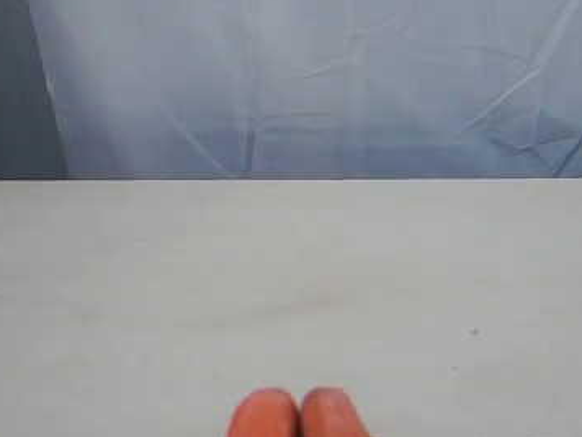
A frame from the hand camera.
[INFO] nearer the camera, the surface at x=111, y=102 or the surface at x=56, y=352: the surface at x=56, y=352
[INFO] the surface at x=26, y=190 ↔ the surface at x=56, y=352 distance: 25.4 cm
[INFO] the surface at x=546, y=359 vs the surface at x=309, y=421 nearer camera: the surface at x=309, y=421
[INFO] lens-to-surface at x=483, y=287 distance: 52.2 cm
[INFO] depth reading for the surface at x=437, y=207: 63.1 cm
